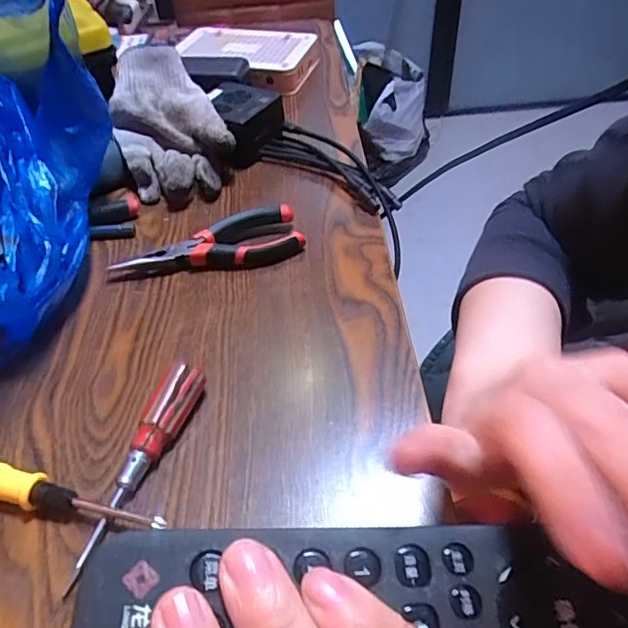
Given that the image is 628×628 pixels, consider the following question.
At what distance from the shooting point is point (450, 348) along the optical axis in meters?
0.636

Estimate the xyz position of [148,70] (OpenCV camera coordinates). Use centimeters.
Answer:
(-16.7, -24.6, 53.9)

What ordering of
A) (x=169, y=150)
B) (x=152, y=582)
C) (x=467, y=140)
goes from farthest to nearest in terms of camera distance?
1. (x=467, y=140)
2. (x=169, y=150)
3. (x=152, y=582)

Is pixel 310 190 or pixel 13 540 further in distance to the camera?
pixel 310 190

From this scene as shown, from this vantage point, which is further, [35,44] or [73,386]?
[35,44]

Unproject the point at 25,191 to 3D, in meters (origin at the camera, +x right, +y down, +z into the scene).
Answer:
(-0.231, -0.098, 0.427)

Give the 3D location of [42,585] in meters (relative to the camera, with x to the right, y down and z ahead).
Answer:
(-0.143, 0.143, 0.281)

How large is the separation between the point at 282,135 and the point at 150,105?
135mm

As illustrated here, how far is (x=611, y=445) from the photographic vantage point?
0.400ft

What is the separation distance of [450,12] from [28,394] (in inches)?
70.79

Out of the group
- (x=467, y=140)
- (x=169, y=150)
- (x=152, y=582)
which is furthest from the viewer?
(x=467, y=140)

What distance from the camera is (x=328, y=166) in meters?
0.540

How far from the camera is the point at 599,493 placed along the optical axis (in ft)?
0.366

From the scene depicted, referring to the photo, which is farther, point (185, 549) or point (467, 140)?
point (467, 140)

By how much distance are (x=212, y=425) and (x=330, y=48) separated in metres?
0.596

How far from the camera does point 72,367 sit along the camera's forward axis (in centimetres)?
38.2

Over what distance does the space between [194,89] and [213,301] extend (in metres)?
0.255

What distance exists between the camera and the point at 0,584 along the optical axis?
11.14 inches

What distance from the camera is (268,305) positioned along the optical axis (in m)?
0.420

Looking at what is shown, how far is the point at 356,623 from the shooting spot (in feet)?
0.376

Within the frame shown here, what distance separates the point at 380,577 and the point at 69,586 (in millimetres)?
221

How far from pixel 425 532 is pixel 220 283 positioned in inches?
12.88

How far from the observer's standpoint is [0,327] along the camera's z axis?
1.206 feet
